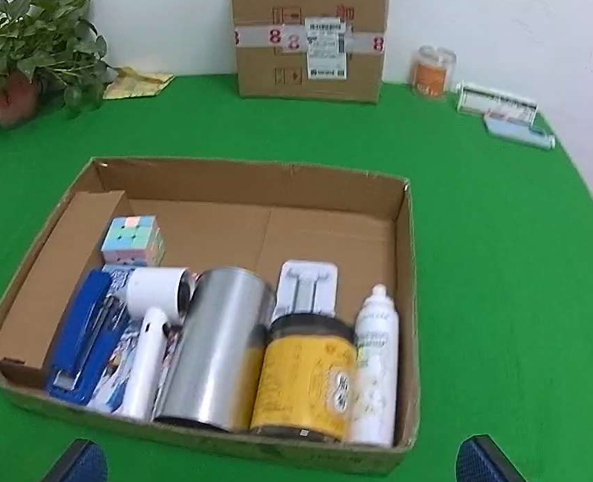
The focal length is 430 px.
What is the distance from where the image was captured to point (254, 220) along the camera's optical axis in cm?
57.7

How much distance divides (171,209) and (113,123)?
14.63 inches

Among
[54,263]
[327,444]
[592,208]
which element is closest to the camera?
[327,444]

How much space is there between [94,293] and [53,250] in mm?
97

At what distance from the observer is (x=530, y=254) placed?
0.560 meters

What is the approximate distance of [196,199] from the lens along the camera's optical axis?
60.1cm

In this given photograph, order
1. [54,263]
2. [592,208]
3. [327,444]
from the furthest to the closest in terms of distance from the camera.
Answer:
[592,208] > [54,263] > [327,444]

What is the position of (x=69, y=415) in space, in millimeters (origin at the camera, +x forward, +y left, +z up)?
(350, 225, -166)

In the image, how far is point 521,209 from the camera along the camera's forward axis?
2.072 ft

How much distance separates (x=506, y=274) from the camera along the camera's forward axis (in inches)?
20.89

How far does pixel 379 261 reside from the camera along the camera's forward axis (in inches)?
20.82

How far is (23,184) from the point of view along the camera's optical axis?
0.667 metres

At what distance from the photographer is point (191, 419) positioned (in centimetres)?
31.6

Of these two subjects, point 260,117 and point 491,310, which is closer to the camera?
point 491,310

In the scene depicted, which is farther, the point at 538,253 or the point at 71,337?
the point at 538,253

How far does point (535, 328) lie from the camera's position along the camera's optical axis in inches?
18.36

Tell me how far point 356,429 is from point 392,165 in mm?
476

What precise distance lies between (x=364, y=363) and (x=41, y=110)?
3.228 feet

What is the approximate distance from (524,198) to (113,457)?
2.326 feet

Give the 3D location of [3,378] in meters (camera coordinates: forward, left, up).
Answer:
(0.363, 0.320, -0.138)

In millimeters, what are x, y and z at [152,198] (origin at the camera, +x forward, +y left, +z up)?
(607, 213, 67)

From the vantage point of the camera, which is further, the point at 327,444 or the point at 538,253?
the point at 538,253

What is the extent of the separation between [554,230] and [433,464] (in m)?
0.453
